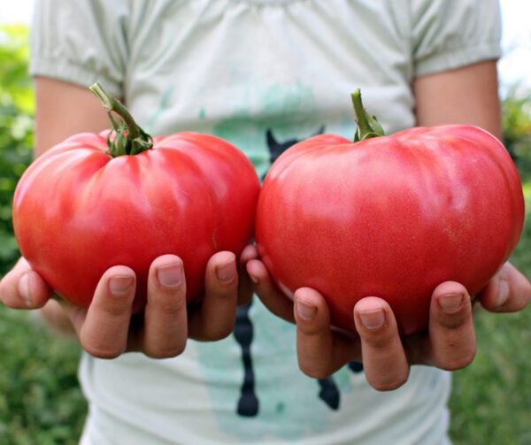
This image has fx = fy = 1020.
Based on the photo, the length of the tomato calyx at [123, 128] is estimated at 1.4 in.
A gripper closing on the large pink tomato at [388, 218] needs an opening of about 4.3 in.
